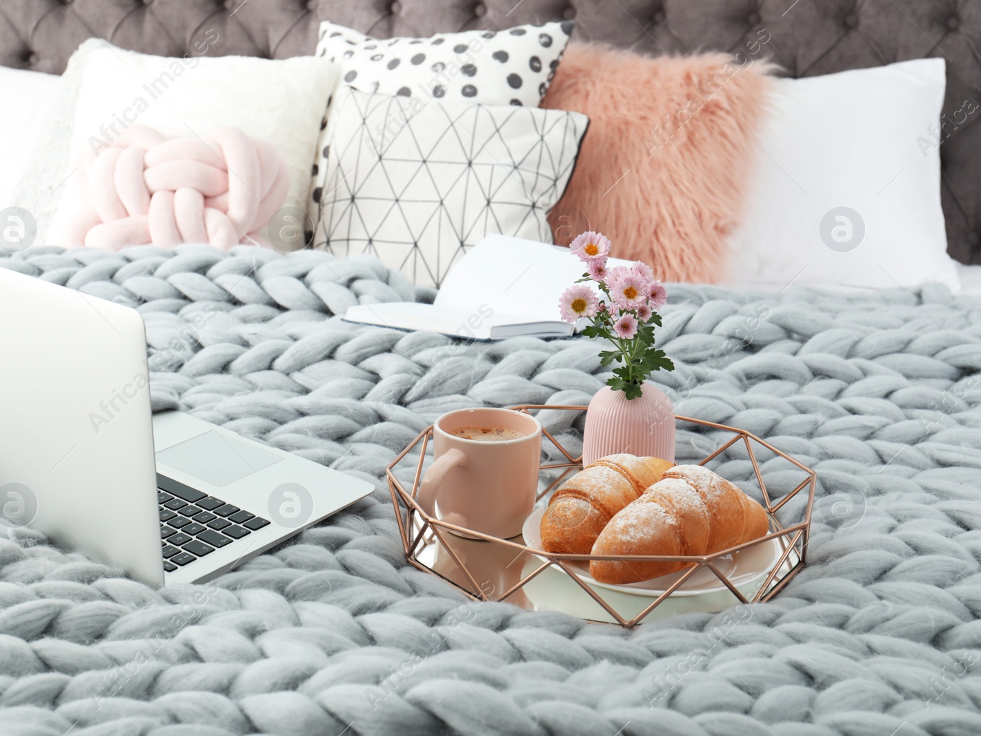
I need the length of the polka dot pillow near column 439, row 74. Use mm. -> Looks like 399 millimeters.
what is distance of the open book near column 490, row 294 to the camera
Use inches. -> It's roughly 56.8 inches from the lens.
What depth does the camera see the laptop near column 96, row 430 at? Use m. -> I'd say 0.936 meters.
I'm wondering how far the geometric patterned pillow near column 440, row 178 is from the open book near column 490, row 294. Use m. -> Estimated: 0.370 meters.
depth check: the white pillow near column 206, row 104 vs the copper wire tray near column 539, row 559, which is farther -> Looks like the white pillow.
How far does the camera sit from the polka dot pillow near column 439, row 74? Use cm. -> About 186.3 centimeters.
